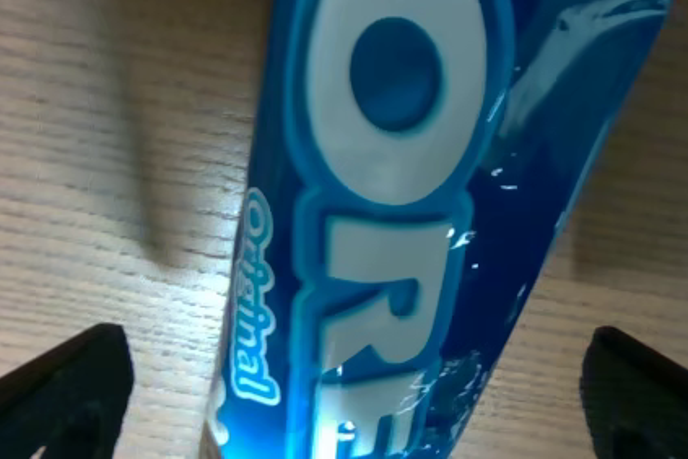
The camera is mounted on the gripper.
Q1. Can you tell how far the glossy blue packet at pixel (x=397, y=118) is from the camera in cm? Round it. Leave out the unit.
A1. 6

